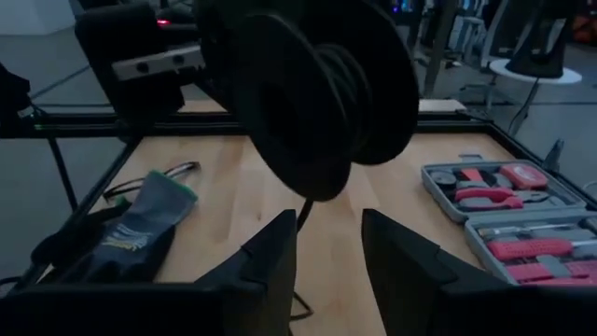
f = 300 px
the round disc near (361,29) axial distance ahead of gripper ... 0.8 cm
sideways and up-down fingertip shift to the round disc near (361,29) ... Right by 0.8 cm, then up by 6.4 cm
